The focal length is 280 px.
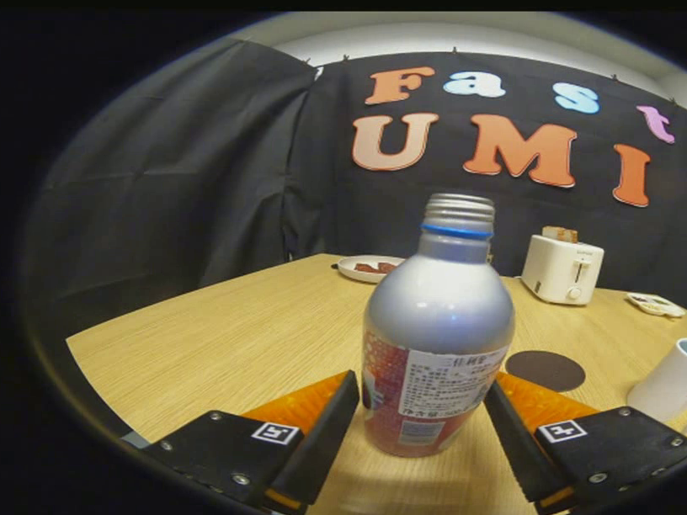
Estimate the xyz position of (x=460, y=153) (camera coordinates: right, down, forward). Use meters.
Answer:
(0.378, -0.423, 0.827)

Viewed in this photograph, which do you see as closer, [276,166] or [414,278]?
[414,278]

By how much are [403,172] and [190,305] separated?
82.7 cm

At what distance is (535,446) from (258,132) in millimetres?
1226

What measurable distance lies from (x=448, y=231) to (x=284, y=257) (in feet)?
3.701

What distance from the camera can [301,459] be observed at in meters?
0.068

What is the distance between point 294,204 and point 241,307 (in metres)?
0.760

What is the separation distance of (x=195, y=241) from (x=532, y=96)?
4.478 ft

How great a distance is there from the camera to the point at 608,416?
46 millimetres

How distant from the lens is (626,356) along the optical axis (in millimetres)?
209

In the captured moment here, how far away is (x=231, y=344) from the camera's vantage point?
1.036 ft

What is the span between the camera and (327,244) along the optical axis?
1154mm

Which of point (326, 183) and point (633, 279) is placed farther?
point (326, 183)

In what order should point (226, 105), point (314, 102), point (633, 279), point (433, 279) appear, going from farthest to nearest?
point (314, 102) > point (226, 105) > point (633, 279) > point (433, 279)

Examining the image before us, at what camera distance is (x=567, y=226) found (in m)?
0.678

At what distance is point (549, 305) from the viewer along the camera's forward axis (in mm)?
458

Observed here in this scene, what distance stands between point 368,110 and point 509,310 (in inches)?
44.32

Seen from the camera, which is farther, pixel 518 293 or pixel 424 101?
pixel 424 101

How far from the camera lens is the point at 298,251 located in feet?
3.807

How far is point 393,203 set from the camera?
3.209 ft

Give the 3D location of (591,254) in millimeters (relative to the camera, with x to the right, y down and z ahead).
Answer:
(500, -21, 398)

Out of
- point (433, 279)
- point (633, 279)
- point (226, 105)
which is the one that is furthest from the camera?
point (226, 105)

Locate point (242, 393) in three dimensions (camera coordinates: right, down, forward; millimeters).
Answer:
(-104, 140, 220)
